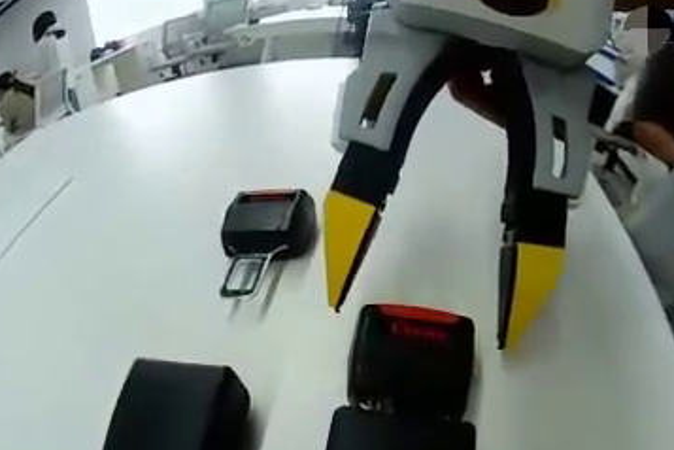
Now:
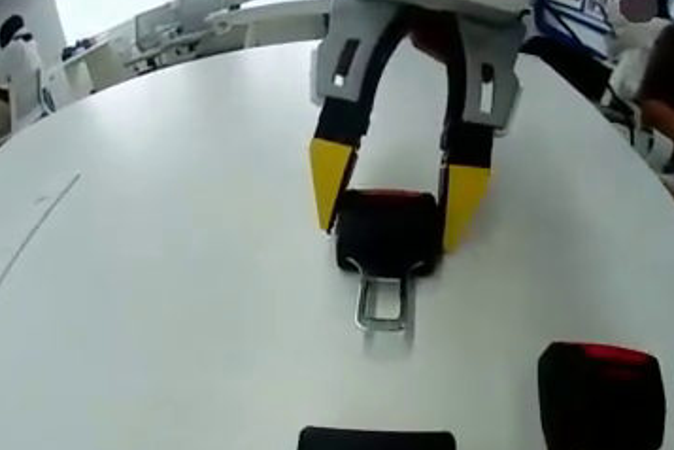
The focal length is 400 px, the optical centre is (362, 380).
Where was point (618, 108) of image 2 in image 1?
[619, 133]
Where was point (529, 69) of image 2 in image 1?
hidden
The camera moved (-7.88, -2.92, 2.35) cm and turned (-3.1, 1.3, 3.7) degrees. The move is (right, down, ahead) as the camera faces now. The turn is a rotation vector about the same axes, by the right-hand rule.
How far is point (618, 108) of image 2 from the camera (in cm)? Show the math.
Match in image 1: (619, 133)
Lens distortion: too large to triangulate
Depth ≈ 125.8 cm
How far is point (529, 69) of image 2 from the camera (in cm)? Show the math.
Match in image 1: hidden, so can't triangulate
Depth ≈ 40.4 cm
